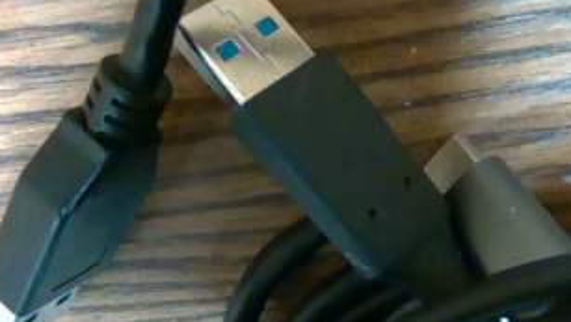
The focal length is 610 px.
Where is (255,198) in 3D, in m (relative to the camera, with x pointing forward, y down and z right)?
(0.090, 0.005, -0.004)

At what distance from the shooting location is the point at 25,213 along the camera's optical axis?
0.253 ft

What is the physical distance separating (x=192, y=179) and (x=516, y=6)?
0.051 m

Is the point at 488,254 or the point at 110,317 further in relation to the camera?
the point at 110,317

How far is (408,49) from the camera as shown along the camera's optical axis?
79 millimetres

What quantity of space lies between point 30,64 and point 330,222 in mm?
48

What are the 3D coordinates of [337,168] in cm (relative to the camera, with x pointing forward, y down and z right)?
(6.8, 0.1, 0.6)

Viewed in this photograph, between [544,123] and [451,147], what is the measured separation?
13 mm

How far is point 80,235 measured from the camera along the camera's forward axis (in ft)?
0.264

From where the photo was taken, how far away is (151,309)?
0.327ft

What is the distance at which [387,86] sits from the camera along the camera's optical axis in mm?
81

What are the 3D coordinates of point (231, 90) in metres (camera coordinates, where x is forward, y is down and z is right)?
(0.067, -0.008, -0.006)

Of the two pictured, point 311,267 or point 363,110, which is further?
point 311,267

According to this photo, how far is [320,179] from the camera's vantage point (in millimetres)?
67

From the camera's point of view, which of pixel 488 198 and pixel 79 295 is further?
pixel 79 295

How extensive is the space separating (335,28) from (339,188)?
23 millimetres

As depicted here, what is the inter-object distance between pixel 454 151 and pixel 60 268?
5.4 cm

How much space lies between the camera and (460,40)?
0.253 feet

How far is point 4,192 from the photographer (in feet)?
0.312

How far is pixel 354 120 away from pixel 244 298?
3.7 centimetres

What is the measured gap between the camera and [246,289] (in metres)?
0.092
